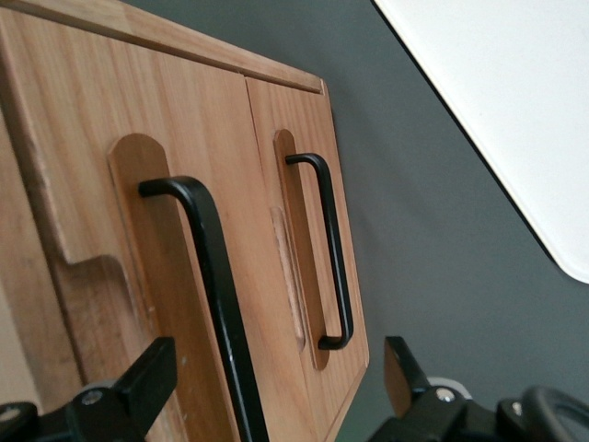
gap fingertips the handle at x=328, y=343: 17 centimeters
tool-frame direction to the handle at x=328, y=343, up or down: down
